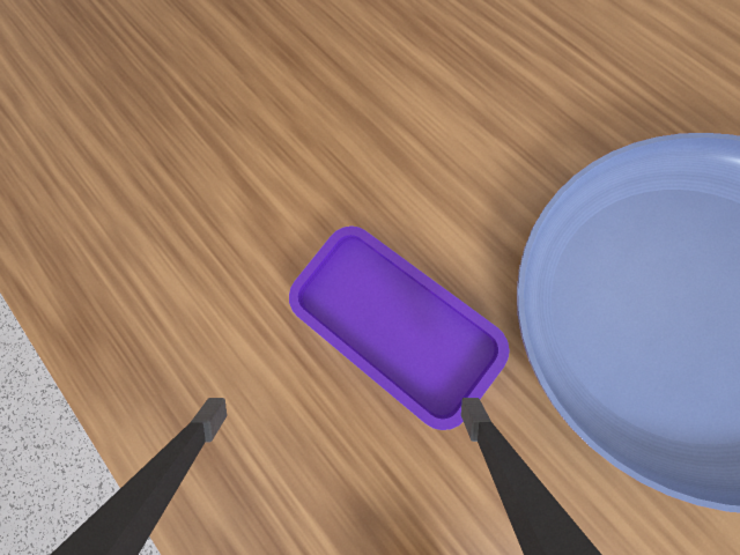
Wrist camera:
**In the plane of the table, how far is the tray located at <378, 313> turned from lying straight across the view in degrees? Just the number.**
38

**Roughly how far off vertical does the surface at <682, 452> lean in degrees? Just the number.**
68

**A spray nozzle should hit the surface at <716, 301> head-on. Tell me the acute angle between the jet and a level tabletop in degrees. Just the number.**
90

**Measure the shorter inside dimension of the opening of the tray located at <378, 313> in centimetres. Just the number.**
5

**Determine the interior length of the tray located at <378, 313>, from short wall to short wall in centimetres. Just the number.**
10

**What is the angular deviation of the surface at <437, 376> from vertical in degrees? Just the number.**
90

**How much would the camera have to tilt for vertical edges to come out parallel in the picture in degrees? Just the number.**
78

